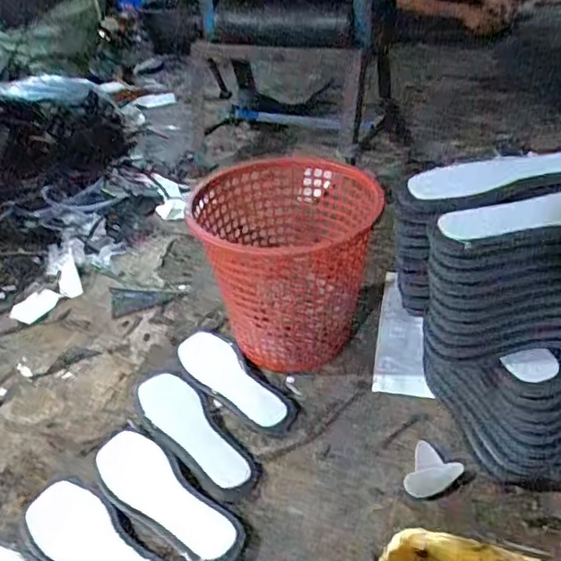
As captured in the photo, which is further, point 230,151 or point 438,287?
point 230,151

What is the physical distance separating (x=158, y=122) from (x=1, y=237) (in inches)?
34.09

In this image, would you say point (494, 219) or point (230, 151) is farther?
point (230, 151)

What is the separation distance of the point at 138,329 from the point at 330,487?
43.8 centimetres

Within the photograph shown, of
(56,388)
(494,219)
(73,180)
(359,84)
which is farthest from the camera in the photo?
(359,84)

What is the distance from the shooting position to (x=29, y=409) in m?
0.822

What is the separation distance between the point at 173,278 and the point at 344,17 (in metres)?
0.761

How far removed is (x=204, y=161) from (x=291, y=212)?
0.748 metres

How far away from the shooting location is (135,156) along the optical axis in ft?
5.265

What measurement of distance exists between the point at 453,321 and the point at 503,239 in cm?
10.7

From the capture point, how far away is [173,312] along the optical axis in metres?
0.981

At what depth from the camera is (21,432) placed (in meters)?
0.788

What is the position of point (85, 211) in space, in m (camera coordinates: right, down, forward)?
(-0.450, -0.160, 1.310)

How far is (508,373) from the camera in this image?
0.598 meters

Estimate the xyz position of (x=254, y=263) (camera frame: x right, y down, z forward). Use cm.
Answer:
(-3.1, -2.1, 68.4)

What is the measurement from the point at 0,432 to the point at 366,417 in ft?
1.662

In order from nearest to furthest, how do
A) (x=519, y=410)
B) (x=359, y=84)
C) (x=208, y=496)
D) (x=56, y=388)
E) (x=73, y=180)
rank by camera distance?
(x=519, y=410)
(x=208, y=496)
(x=56, y=388)
(x=73, y=180)
(x=359, y=84)

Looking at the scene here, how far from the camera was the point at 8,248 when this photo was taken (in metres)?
1.200

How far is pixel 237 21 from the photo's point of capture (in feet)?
5.370

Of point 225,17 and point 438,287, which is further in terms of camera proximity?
point 225,17

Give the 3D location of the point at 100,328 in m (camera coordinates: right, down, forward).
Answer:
(-0.305, 0.081, 0.966)

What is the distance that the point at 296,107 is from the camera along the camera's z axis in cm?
201.2

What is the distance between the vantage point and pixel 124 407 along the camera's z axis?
811 mm
